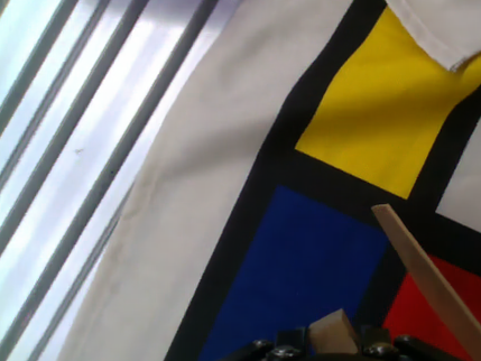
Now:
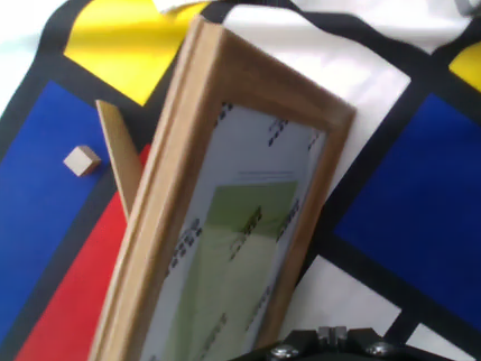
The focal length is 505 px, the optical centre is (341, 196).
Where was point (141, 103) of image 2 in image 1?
[405, 196]
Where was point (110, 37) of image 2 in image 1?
[362, 114]
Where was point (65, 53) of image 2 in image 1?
[297, 146]
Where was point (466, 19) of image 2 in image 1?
out of view
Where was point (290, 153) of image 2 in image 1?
out of view
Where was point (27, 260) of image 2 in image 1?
out of view
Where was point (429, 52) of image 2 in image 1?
out of view
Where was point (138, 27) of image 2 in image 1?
[403, 94]
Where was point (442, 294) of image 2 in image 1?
out of view
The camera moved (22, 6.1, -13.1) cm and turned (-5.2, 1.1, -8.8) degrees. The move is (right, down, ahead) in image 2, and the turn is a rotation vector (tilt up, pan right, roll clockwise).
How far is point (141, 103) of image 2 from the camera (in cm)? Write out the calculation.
In image 1: (405, 196)
Lens distortion: small
With the camera's turn undone = (405, 196) rotated by (5.2, -1.1, 8.8) degrees = (398, 159)
Parallax in x = 398 - 141 = 257 px
Pixels from centre = 398 - 341 = 57 px
Depth = (focal length · move right - pixels from centre · move ahead) / parallax = (505 · 22 - 57 · (-13.1)) / 257 = (11110 - (-746.7)) / 257 = 11856.7 / 257 = 46.1 cm
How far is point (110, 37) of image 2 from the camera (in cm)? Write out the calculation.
In image 1: (362, 114)
Lens distortion: small
With the camera's turn undone = (362, 114) rotated by (5.2, -1.1, 8.8) degrees = (369, 70)
Parallax in x = 369 - 110 = 259 px
Pixels from centre = 369 - 341 = 28 px
Depth = (focal length · move right - pixels from centre · move ahead) / parallax = (505 · 22 - 28 · (-13.1)) / 259 = (11110 - (-366.8)) / 259 = 11476.8 / 259 = 44.3 cm
